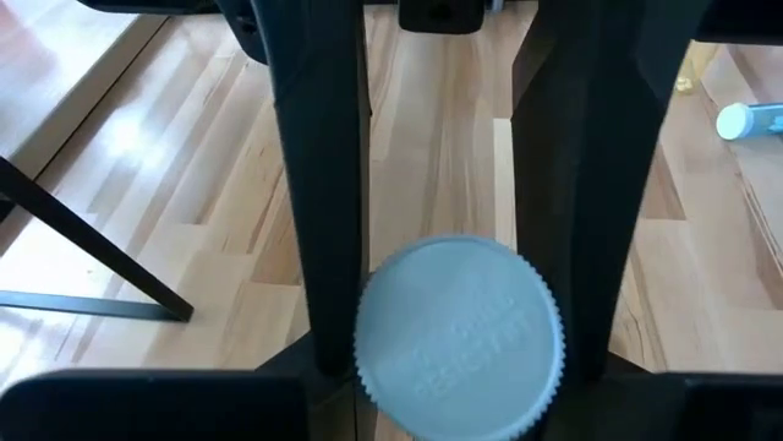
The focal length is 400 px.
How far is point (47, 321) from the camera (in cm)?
27.4
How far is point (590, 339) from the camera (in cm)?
6.0
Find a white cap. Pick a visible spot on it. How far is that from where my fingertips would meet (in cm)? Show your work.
Where the fingertips would meet: pixel (431, 293), depth ≈ 11.0 cm
White cap: pixel (460, 344), depth ≈ 6.1 cm
Forward = object depth - fingertip depth = 6.1 - 11.0 = -4.9 cm
Right of the fingertips ≈ 0.0 cm
Down from the fingertips ≈ -0.1 cm
Distance = √(forward² + right² + down²) = √((-4.9)² + 0.0² + (-0.1)²) = 4.9 cm
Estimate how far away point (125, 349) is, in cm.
25.7
